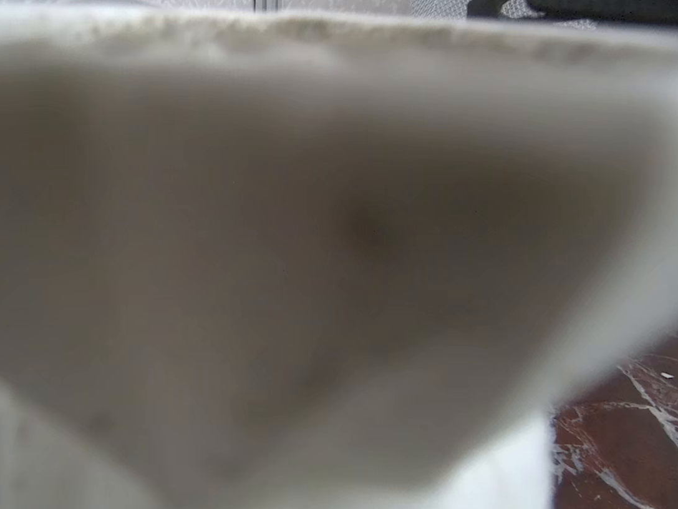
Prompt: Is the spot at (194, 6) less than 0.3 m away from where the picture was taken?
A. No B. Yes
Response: A.

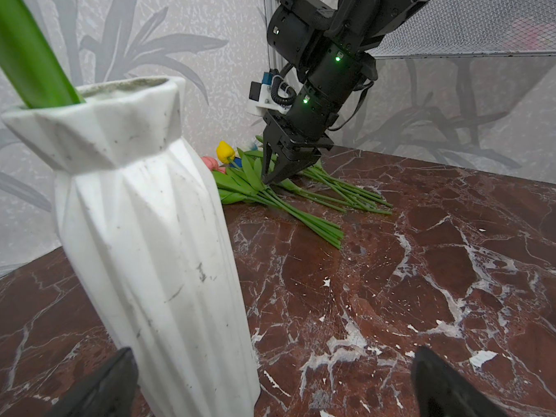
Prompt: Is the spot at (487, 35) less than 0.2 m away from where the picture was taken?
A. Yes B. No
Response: B.

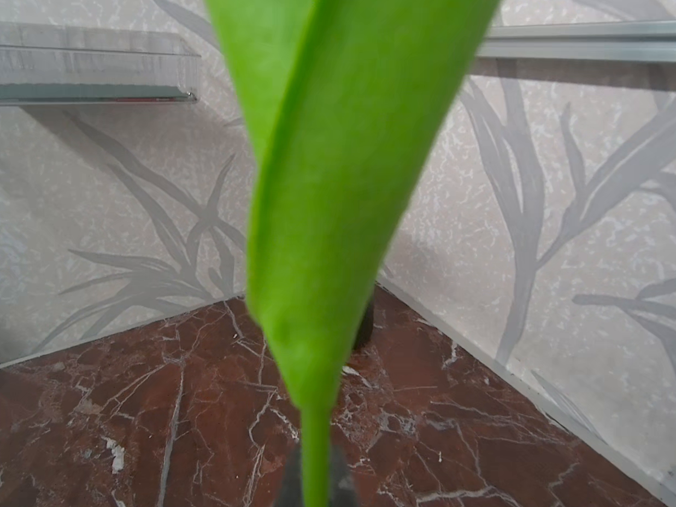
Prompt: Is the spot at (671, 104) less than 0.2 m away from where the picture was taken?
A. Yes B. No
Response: B.

